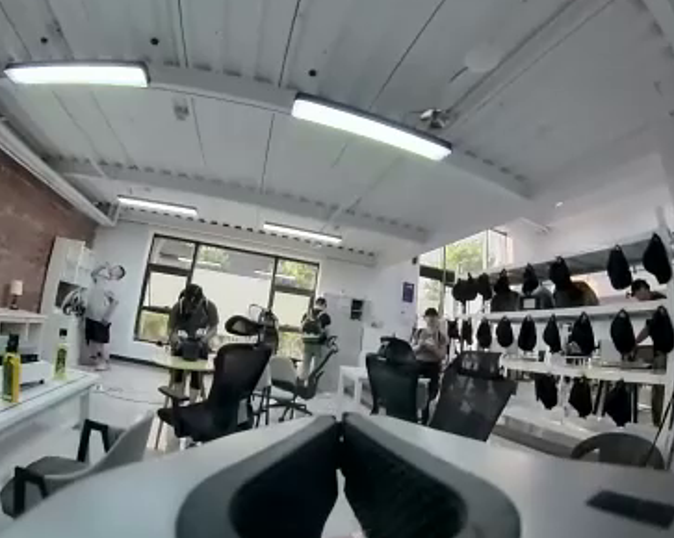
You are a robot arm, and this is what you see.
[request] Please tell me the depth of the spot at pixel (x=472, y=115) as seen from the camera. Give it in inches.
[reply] Somewhere near 76.9 in.
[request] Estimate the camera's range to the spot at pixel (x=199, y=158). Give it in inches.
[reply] 116.4 in from the camera.
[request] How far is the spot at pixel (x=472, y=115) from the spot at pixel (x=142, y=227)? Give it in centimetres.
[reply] I get 519.5 cm.
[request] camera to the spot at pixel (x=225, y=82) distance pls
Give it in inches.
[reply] It's 69.3 in away.
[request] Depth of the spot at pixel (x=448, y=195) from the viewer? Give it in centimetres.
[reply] Estimated at 321.6 cm.
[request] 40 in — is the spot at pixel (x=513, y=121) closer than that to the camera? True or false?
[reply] false
